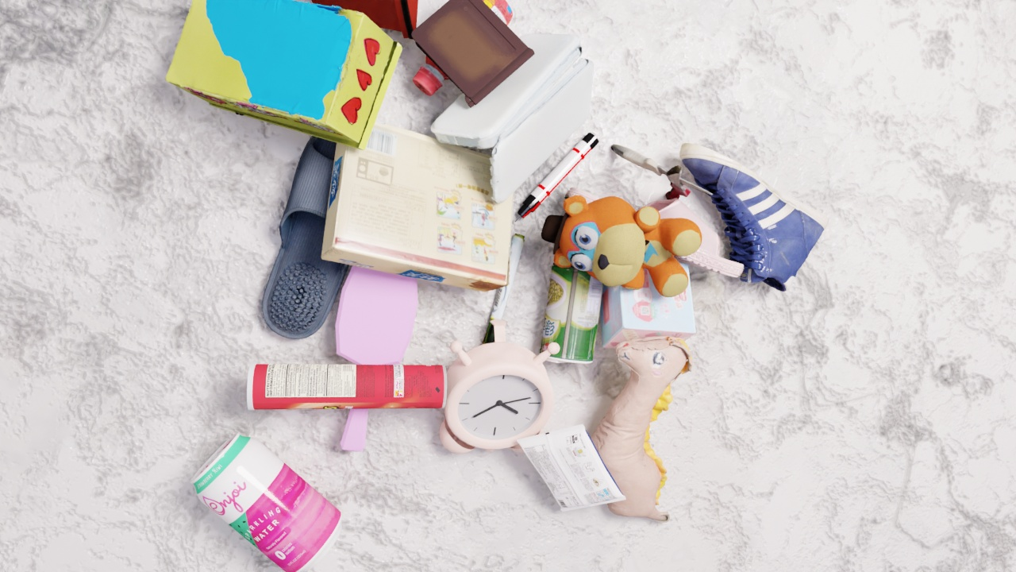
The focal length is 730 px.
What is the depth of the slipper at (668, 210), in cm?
90.8
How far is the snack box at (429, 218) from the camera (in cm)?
82.1
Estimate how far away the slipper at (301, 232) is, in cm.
83.3
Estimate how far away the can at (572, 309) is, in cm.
90.7
